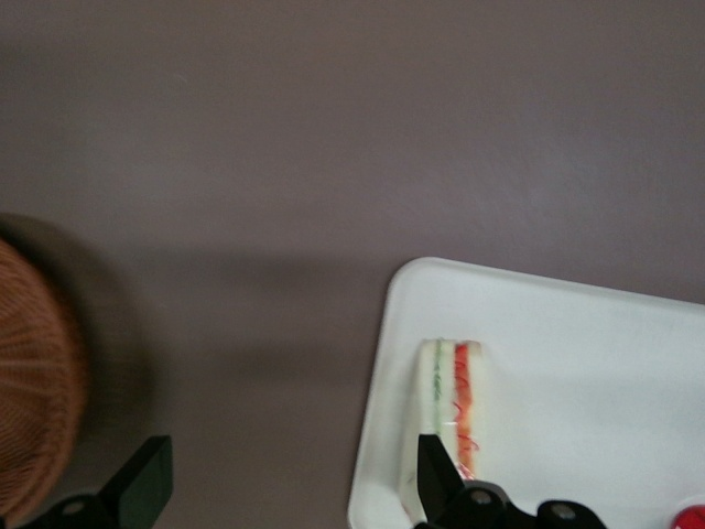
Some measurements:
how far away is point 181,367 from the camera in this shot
38.3 cm
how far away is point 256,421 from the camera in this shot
38.2 cm
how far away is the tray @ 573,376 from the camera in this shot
35.8 cm
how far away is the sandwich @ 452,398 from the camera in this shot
36.0 cm
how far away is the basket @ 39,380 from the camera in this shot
36.6 cm
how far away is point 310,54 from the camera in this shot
35.4 cm
